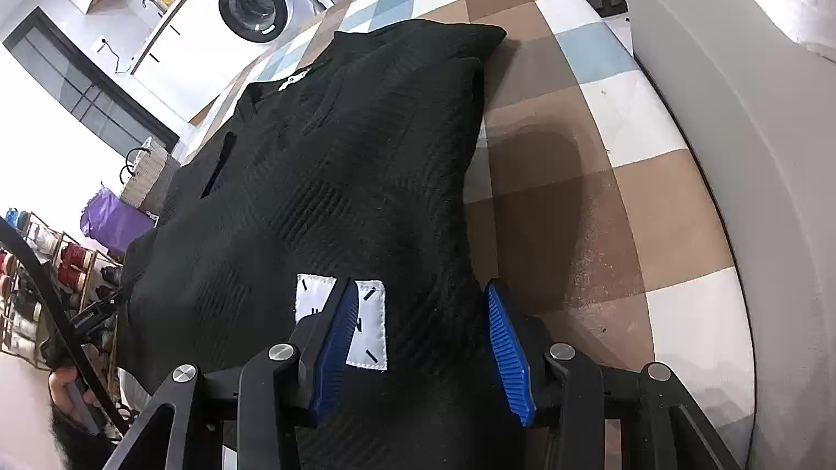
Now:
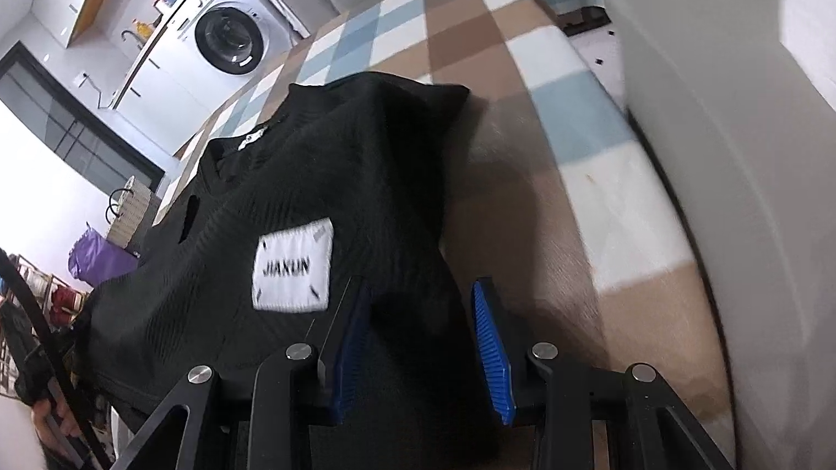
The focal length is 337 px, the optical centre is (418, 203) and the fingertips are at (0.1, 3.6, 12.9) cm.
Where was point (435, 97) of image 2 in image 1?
[477, 37]
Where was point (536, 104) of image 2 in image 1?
[561, 45]
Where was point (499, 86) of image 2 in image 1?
[529, 32]
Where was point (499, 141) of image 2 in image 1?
[530, 69]
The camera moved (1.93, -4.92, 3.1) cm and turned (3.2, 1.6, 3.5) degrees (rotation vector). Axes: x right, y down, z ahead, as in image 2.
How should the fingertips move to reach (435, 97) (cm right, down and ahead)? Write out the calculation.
Same point in image 1: (477, 37)
Lens distortion: too large to triangulate
Estimated depth ≈ 20.2 cm
Right of the camera ≈ 1.1 cm
Down from the camera ≈ -6.6 cm
From the fingertips = (right, down, depth) - fingertips = (1.1, -6.6, 20.2) - (0.1, 3.6, 12.9) = (1.0, -10.2, 7.3) cm
Between the fingers? no
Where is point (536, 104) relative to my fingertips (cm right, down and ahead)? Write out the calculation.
Same point in image 1: (561, 45)
Lens distortion: too large to triangulate
Estimated depth ≈ 18.2 cm
Right of the camera ≈ 6.9 cm
Down from the camera ≈ -5.8 cm
From the fingertips = (right, down, depth) - fingertips = (6.9, -5.8, 18.2) - (0.1, 3.6, 12.9) = (6.8, -9.4, 5.3) cm
Between the fingers? no
